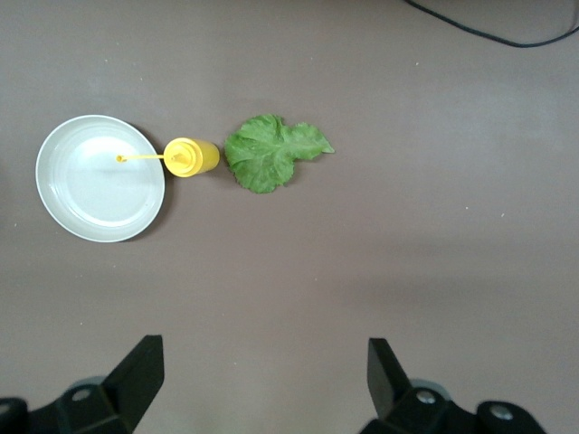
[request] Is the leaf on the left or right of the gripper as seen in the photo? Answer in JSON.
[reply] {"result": "left"}
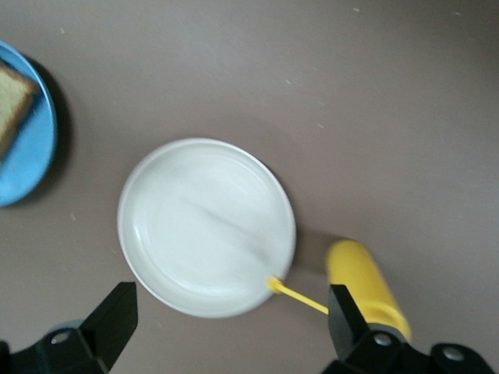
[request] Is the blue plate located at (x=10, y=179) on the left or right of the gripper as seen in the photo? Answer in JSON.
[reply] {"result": "left"}
